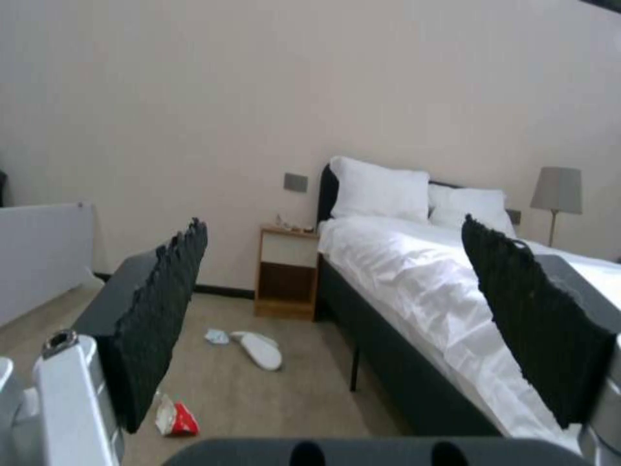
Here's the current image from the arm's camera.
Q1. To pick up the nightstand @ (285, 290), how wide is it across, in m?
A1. 0.40 metres

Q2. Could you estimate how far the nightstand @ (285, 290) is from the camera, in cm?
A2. 212 centimetres

